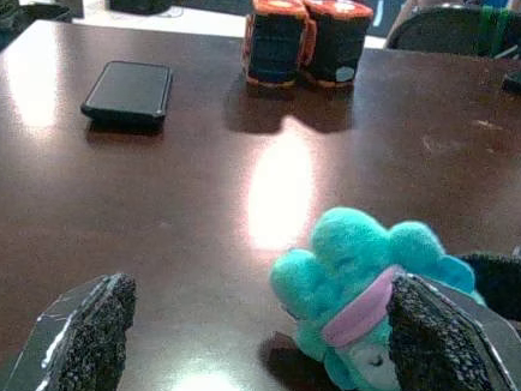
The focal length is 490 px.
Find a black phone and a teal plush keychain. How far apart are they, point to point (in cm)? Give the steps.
Black phone: pixel (130, 94), depth ≈ 46.0 cm
Teal plush keychain: pixel (335, 288), depth ≈ 20.7 cm
Difference across the image ≈ 20.2 cm
Depth difference = 46.0 - 20.7 = 25.3 cm
Total distance = √(difference across the image² + depth difference²) = √(20.2² + 25.3²) = 32.4 cm
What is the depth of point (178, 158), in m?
0.396
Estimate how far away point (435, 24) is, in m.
0.965
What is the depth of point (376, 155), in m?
0.427
